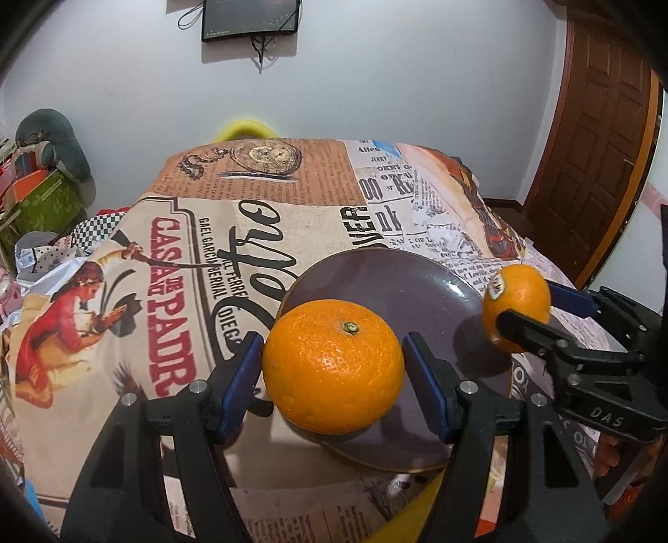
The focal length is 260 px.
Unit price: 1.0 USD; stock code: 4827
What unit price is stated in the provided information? The stated unit price is 1.0 USD.
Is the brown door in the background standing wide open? No, the brown door is closed.
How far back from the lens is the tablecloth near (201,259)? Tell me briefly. Somewhere near 248 millimetres.
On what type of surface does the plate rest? A newspaper-print cloth
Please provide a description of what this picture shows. A black gripper with blue pads is positioned around an orange citrus fruit above a dark round plate on a newspaper-print cloth, while a second gripper holds another orange fruit at the right.
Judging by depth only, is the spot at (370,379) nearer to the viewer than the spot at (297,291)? yes
